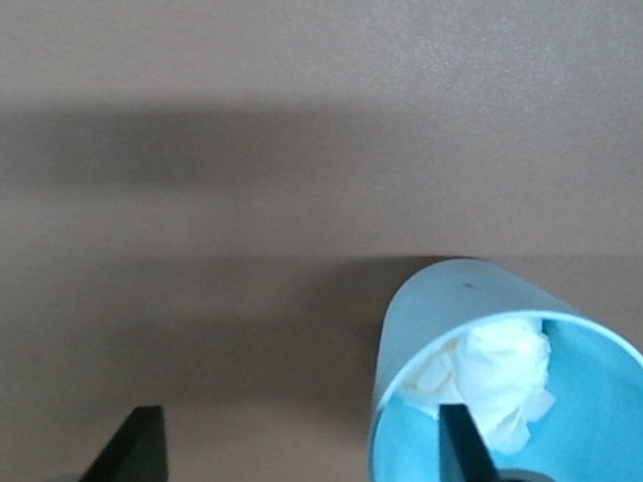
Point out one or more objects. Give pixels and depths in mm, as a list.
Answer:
- blue cup [591,437]: 178 mm

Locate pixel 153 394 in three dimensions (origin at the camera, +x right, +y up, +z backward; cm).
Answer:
(-6.3, -5.8, -23.7)

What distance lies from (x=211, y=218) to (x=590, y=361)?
13.3cm

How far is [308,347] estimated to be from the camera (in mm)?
230

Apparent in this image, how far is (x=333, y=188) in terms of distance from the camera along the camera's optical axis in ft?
0.70

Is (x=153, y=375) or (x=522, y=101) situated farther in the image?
(x=153, y=375)

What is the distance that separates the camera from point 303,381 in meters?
0.23

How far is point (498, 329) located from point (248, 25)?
0.426 feet

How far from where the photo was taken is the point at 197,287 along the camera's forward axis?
0.740ft

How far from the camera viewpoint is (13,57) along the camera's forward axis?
0.21 meters

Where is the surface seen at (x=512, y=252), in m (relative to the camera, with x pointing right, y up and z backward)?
(0.069, -0.004, -0.218)

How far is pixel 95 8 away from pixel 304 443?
0.574ft

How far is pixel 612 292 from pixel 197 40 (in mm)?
173

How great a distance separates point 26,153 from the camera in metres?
0.21

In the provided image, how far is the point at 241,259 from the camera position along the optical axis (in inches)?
8.75

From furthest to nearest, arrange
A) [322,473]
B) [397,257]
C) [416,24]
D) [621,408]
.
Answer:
[322,473] → [397,257] → [416,24] → [621,408]

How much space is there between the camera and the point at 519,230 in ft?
0.71

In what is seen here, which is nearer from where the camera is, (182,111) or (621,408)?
(621,408)
